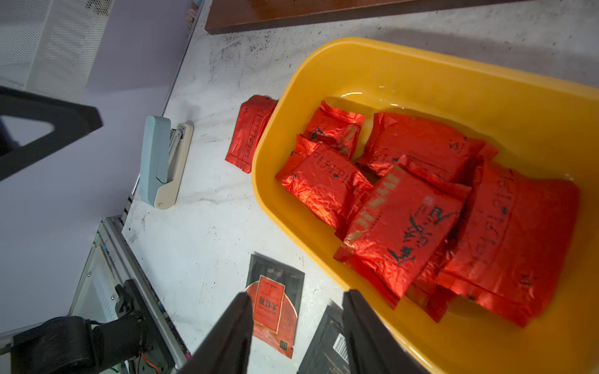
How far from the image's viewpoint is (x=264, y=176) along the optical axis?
8.67 inches

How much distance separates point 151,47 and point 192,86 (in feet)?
0.57

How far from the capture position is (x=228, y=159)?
32.3 centimetres

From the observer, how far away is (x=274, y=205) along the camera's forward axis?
0.671 feet

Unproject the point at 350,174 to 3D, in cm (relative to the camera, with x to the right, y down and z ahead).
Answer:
(4.9, -0.7, 18.8)

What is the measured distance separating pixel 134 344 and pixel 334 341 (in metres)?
0.35

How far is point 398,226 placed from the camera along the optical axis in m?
0.15

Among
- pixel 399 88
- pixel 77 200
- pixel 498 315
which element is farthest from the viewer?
pixel 77 200

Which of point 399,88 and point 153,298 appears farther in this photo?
point 153,298

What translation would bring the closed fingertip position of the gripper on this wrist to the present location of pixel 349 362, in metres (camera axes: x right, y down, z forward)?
(0.021, 0.017, -0.010)

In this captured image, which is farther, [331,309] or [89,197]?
[89,197]

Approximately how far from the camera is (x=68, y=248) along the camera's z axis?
0.52m

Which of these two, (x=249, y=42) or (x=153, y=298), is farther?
(x=153, y=298)

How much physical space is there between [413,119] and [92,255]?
2.483 ft

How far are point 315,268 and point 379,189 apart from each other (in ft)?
0.38

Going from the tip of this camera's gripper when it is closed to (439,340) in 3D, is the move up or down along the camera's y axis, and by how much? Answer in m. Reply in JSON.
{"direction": "down", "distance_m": 0.045}

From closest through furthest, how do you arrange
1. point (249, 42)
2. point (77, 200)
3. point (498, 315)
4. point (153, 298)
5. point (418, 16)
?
point (498, 315) < point (418, 16) < point (249, 42) < point (153, 298) < point (77, 200)

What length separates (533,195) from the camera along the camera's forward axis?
13.3 cm

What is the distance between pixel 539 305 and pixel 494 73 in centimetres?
13.3

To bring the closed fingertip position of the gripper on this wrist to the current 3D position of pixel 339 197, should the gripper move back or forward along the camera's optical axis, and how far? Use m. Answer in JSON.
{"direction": "forward", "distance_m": 0.094}

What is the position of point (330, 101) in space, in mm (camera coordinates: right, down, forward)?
(39, -84, 234)

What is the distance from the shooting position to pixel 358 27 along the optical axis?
0.25 m

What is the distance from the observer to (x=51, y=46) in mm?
294

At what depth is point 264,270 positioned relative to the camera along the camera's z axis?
0.874 ft

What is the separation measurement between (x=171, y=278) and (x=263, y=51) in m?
0.39

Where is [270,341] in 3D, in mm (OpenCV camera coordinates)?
(-31, 176, 250)

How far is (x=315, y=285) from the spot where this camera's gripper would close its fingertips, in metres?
0.15
